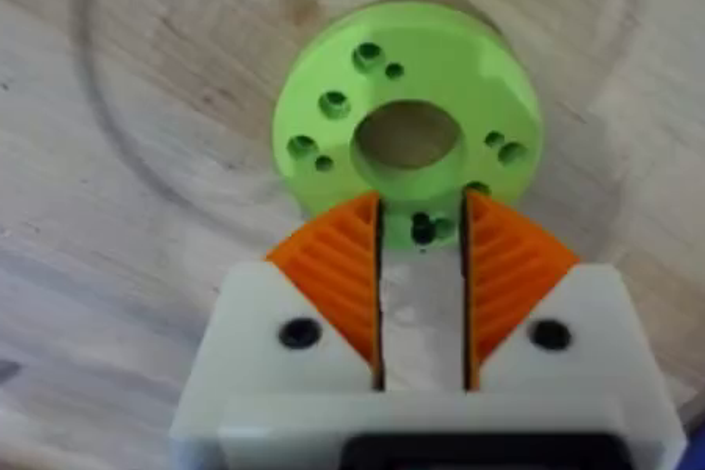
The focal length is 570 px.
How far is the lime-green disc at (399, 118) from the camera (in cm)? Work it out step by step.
Real span: about 8.6 cm
Edges: (292, 71), (532, 176)
Apparent span = sqrt((532 - 292)^2 + (176 - 71)^2) = 262 px
Depth = focal length * real span / apparent span = 570 * 8.6 / 262 = 18.7 cm
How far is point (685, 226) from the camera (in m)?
0.236
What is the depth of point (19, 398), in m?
0.282
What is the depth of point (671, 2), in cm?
18.5
